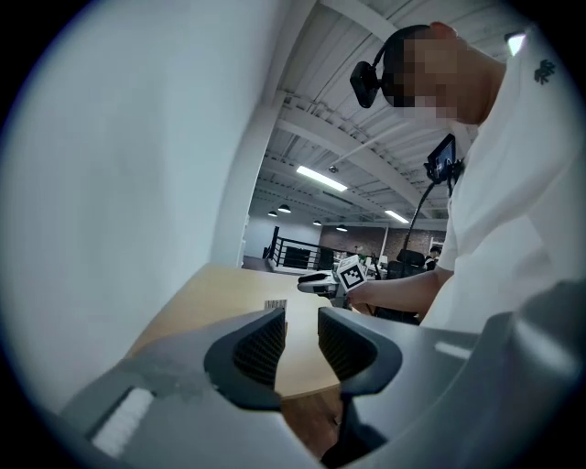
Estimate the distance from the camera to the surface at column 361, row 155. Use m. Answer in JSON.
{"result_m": 2.07}
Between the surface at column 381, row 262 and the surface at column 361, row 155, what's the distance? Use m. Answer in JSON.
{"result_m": 3.06}
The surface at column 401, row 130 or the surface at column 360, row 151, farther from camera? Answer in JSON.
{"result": "surface at column 360, row 151"}
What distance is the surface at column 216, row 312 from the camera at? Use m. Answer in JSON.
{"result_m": 0.46}
